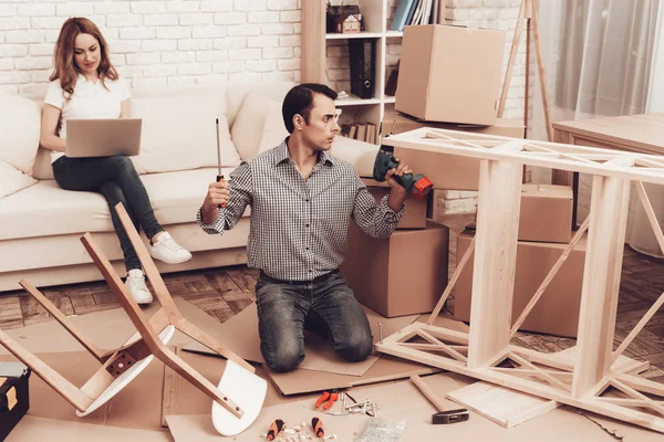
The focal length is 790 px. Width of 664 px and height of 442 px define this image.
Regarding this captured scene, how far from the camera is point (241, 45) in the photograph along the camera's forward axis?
4.17 m

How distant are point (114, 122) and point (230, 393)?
4.58ft

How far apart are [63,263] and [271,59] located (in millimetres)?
1634

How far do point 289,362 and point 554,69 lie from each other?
2644mm

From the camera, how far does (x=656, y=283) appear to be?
3.42 meters

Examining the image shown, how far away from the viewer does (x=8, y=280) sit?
3273mm

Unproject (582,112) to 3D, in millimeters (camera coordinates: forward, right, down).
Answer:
(4137, 1315, -572)

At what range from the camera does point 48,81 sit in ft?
12.5

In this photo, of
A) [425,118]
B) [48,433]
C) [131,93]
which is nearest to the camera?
[48,433]

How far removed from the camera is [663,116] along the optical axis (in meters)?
3.26

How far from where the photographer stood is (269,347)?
255 centimetres

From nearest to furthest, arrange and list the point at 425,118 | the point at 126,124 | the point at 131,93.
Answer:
the point at 425,118
the point at 126,124
the point at 131,93

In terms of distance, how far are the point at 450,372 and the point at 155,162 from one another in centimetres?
181

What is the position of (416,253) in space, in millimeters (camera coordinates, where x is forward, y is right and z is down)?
(2971, 319, 123)

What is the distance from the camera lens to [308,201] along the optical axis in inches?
106

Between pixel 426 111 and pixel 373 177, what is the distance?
32 centimetres

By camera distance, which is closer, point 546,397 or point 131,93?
point 546,397

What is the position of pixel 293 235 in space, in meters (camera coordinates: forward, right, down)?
(2.67, -0.13, 0.05)

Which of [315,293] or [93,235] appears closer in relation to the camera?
[315,293]

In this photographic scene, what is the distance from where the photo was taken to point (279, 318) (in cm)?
258

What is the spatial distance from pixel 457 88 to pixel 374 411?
3.68 ft

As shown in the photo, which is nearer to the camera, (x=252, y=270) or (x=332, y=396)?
(x=332, y=396)

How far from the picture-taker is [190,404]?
93.6 inches
